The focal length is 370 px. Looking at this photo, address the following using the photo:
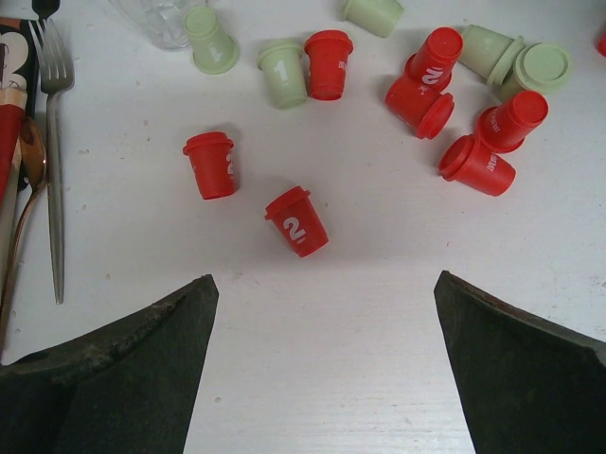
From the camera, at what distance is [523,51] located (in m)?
0.261

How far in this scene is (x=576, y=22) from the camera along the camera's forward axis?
29.4 centimetres

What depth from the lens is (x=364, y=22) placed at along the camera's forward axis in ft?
0.940

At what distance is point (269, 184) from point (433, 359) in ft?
0.571

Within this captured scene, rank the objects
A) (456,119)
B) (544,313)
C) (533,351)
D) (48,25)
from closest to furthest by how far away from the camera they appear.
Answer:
1. (533,351)
2. (544,313)
3. (456,119)
4. (48,25)

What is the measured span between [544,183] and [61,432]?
1.035 feet

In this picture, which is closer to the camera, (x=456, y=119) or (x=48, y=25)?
(x=456, y=119)

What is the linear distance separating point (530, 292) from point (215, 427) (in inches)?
9.61

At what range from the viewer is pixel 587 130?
0.919 feet

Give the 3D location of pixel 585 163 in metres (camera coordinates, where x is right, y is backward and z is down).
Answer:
(0.212, -0.276, -0.049)

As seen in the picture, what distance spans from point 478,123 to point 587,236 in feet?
0.375

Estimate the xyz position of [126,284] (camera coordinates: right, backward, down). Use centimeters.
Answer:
(-13.3, -27.7, 4.2)

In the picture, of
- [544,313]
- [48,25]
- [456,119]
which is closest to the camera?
[544,313]

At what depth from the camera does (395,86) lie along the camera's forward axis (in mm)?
269

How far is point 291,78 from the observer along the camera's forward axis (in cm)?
26.9

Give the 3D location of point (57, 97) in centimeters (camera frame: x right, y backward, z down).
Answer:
(-20.1, -29.9, -10.7)

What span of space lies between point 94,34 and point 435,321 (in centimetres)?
35.7

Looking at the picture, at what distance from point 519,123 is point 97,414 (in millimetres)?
278

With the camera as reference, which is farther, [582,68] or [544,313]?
[582,68]

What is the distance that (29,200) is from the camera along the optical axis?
0.281 m

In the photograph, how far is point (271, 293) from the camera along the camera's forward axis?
10.70 inches

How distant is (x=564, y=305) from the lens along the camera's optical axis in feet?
0.857
